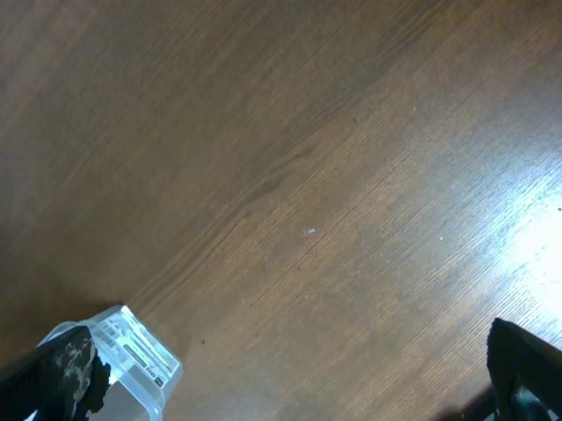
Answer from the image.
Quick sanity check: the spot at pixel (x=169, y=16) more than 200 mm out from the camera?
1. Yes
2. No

1.

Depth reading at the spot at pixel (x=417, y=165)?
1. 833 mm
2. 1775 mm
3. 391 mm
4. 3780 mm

3.

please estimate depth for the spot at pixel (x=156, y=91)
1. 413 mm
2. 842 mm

1.

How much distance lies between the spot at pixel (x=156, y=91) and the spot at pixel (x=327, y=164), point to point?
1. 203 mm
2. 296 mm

1.

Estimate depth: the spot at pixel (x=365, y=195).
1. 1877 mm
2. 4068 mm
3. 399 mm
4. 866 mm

3.

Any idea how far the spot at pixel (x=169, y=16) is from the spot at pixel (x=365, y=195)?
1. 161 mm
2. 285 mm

2.

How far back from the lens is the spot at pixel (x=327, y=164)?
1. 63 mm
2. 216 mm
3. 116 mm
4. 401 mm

4.

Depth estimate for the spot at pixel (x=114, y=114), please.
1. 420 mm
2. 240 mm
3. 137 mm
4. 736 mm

1.

